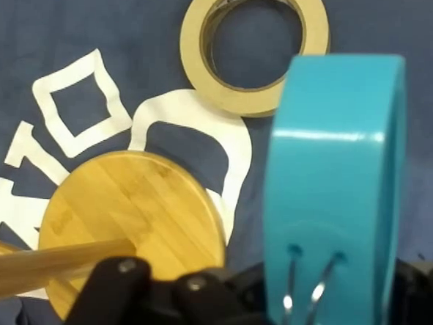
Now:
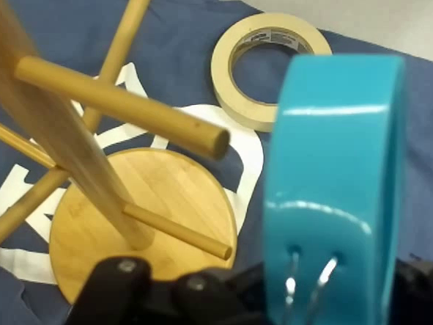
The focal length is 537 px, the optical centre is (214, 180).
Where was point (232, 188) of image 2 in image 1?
[217, 190]
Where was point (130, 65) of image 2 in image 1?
[96, 52]
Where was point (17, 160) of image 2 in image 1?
[0, 172]
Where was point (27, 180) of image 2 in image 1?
[14, 192]
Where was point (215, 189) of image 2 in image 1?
[198, 194]
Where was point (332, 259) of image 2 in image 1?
moved
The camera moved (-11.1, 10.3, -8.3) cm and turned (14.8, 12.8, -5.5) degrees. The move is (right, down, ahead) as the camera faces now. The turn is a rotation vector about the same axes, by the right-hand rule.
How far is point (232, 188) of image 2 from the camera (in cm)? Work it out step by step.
Match in image 1: (217, 190)
Lens distortion: small
Without the rotation = (217, 190) rotated by (-14.8, -12.8, 5.5) degrees = (84, 329)
Disparity in x = 84 - 232 = -148 px
Pixels from centre = 84 - 214 = -130 px
Depth = (focal length * move right - pixels from centre * move ahead) / disparity = (537 * (-11.1) - (-130) * (-8.3)) / (-148) = (-5960.7 - 1079) / (-148) = -7039.7 / (-148) = 47.6 cm
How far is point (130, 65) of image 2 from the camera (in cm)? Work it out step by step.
Match in image 1: (96, 52)
Lens distortion: small
Without the rotation = (96, 52) rotated by (-14.8, -12.8, 5.5) degrees = (-26, 172)
Disparity in x = -26 - 130 = -156 px
Pixels from centre = -26 - 214 = -240 px
Depth = (focal length * move right - pixels from centre * move ahead) / disparity = (537 * (-11.1) - (-240) * (-8.3)) / (-156) = (-5960.7 - 1992) / (-156) = -7952.7 / (-156) = 51.0 cm
